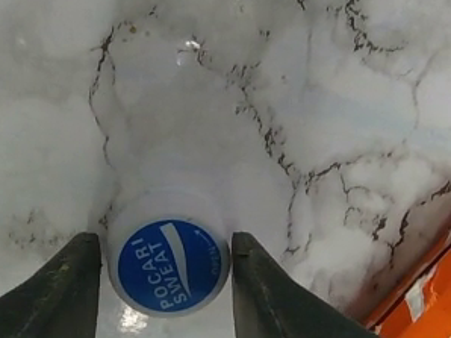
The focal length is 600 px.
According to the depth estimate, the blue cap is 13 cm from the camera.
